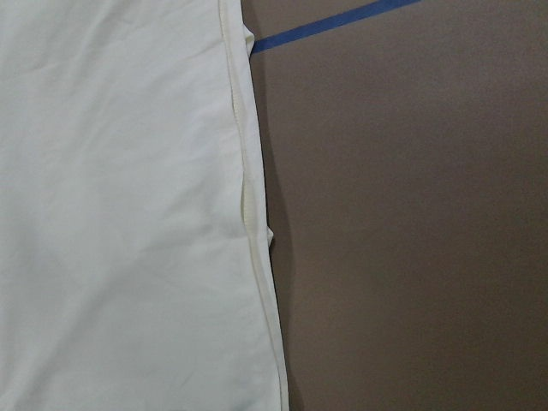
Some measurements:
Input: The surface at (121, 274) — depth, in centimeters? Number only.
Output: 35.4
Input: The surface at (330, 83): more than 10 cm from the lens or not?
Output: yes
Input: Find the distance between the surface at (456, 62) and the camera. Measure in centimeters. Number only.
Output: 26.9
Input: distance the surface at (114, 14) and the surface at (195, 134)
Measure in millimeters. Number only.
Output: 165
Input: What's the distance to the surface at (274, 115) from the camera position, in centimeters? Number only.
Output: 31.6
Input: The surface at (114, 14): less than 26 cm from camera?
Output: no
